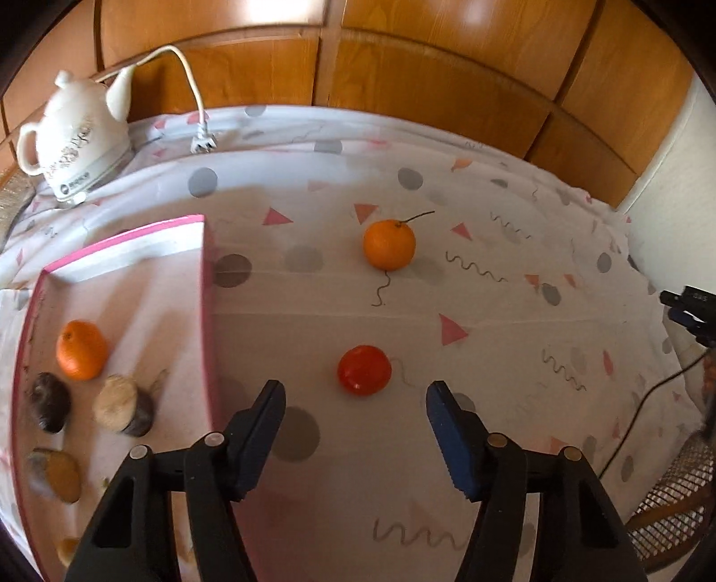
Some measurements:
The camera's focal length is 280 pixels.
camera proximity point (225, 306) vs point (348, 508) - Point (348, 508).
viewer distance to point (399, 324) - 19.2 cm.
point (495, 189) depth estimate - 30.6 cm.
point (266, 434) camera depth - 8.1 cm.
